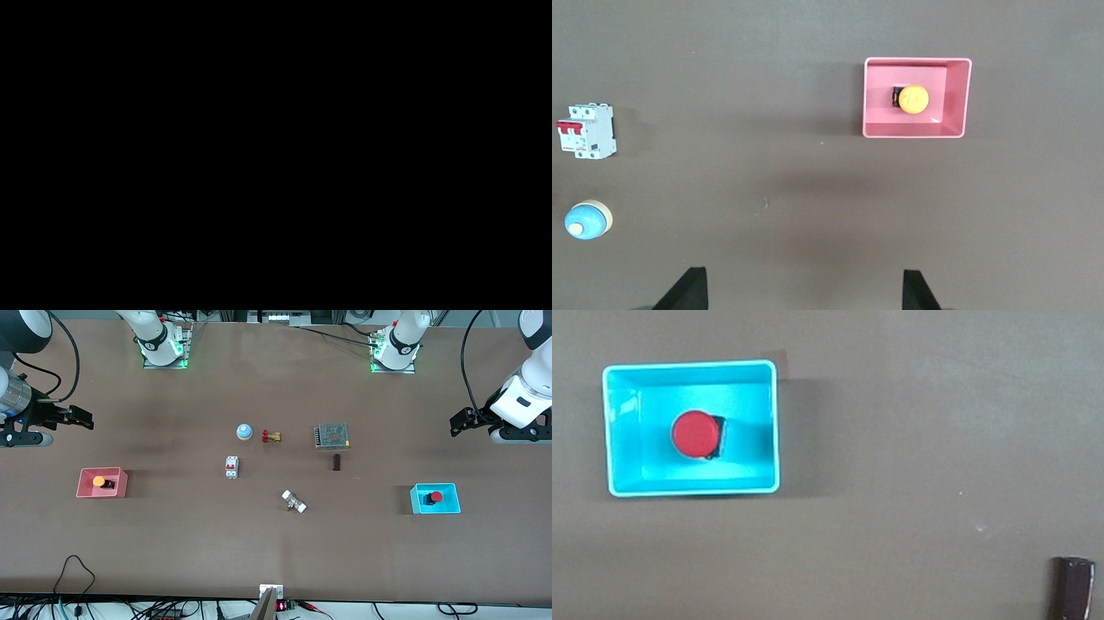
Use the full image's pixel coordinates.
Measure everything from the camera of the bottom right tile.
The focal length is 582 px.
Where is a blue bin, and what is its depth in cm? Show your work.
Position in the image: (618, 433)
Edge pixels: (606, 433), (778, 426)
Span in pixels = sqrt((778 - 606)^2 + (433 - 426)^2) = 172 px
Real span: about 15.7 cm
Depth = focal length * real span / span in pixels = 582 * 15.7 / 172 = 53.1 cm
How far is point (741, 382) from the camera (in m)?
0.542
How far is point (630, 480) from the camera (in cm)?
52.5
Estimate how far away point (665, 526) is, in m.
0.563
